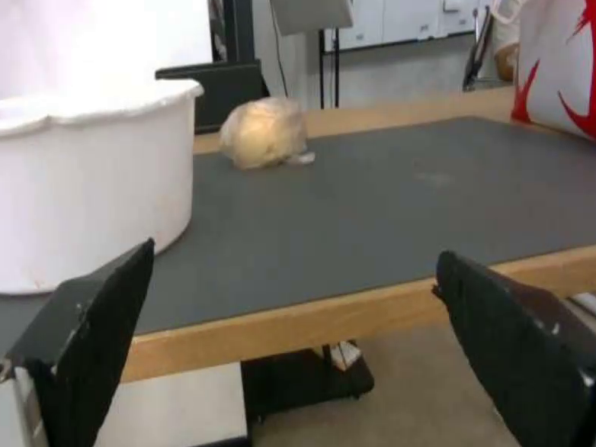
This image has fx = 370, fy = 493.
Relative to the camera, the bowl sits at a depth of 243 mm.
Physically, the yellowish bag at (264, 132) is about 118 mm in length.
